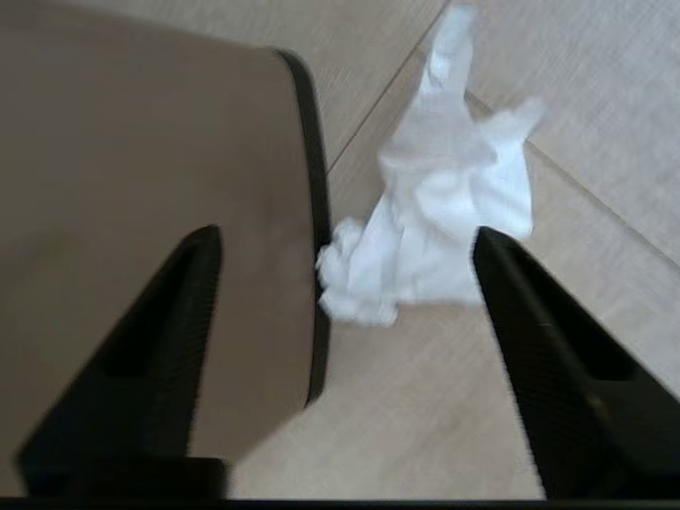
the point at (377, 44) camera distance ... 26.3 cm
the point at (597, 283) camera distance ... 25.4 cm
farther object (the point at (486, 377) | the point at (616, 218)) ... the point at (486, 377)
the point at (301, 21) distance from viewpoint ... 27.6 cm
depth reading for the point at (402, 71) ... 26.0 cm
the point at (362, 48) depth from viewpoint ... 26.8 cm
